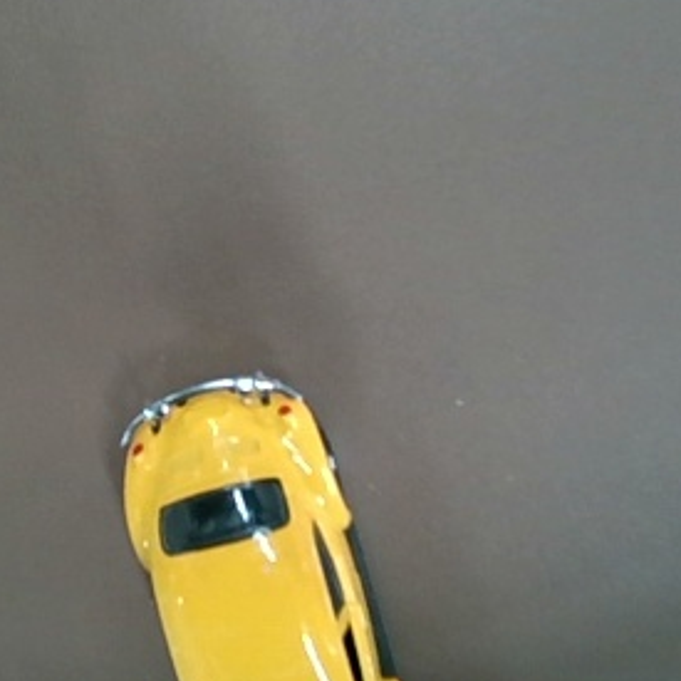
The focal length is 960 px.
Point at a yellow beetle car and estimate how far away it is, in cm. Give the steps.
Pixel: (236, 513)
Edge pixels: (169, 647), (363, 587)
Size in the image = sqrt((363 - 169)**2 + (647 - 587)**2) = 203 px
True size ~ 4.3 cm
Depth = focal length * true size / size in the image = 960 * 4.3 / 203 = 20.3 cm
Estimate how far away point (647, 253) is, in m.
0.200
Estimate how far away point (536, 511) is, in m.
0.212
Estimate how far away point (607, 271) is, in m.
0.202
